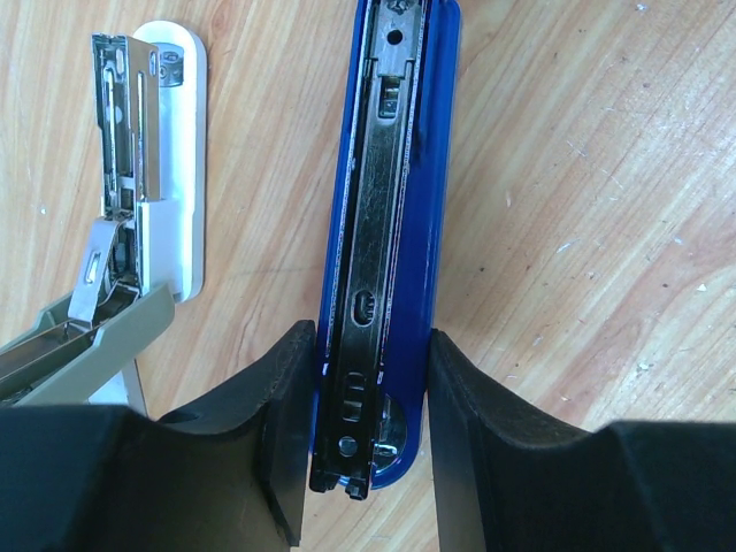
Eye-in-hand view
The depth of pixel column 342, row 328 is 12.6 cm.
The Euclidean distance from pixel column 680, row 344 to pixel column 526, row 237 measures 5.7 cm.
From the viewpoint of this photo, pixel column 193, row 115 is 16.5 cm away.
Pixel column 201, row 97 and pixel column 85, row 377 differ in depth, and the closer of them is pixel column 85, row 377.
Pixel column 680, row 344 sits 13.8 cm from the camera.
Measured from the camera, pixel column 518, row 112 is 13.8 cm away.
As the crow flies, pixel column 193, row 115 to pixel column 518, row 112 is 11.5 cm.
